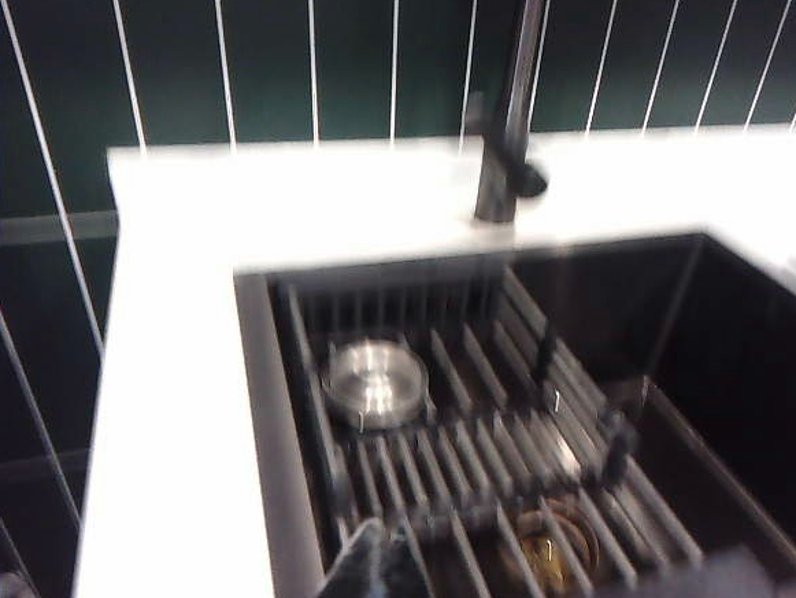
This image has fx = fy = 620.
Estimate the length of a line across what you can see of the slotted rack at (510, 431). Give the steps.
Real size ≈ 19.5 cm
Edges: (324, 468), (611, 409)
Apparent size = √((611 − 324)² + (468 − 409)²) = 293 px
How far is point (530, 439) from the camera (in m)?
0.48
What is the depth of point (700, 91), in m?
0.74
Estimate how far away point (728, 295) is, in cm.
63.1
